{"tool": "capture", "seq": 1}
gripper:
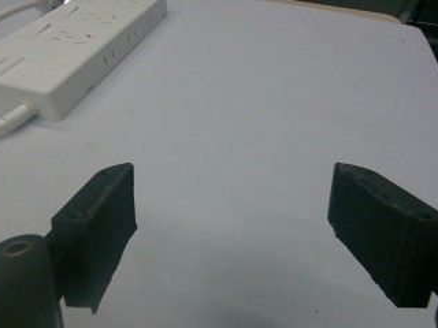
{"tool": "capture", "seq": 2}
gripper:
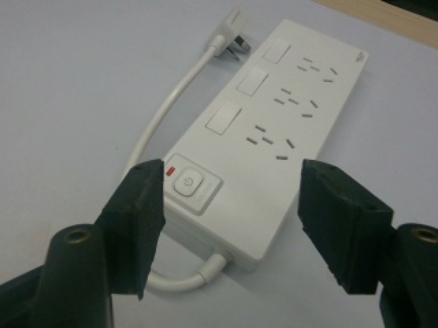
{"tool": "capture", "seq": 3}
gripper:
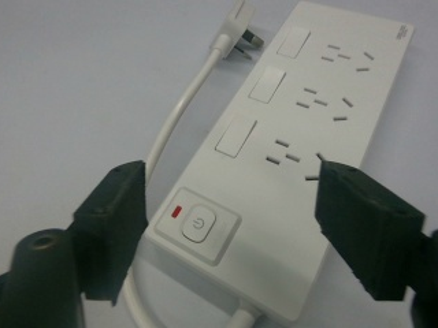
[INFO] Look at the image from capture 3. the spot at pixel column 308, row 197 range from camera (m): 0.156
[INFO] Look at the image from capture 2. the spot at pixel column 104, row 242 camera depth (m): 0.070
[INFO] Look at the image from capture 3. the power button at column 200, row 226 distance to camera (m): 0.151
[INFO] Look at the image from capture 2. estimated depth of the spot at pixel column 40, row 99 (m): 0.241
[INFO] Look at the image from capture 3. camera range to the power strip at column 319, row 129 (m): 0.176
